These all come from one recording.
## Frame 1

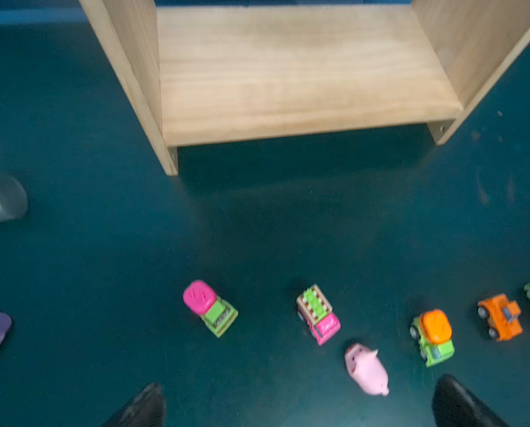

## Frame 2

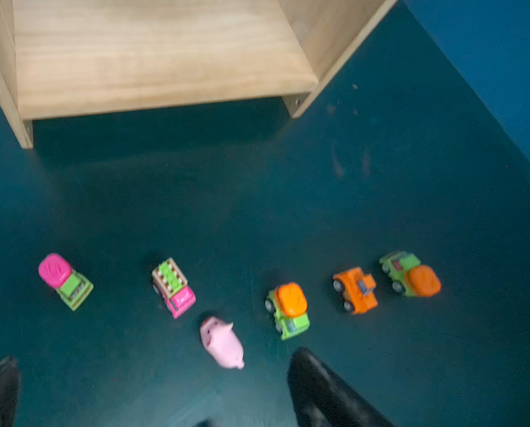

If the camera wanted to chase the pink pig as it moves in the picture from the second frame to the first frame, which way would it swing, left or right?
right
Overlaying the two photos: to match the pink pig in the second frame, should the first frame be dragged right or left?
left
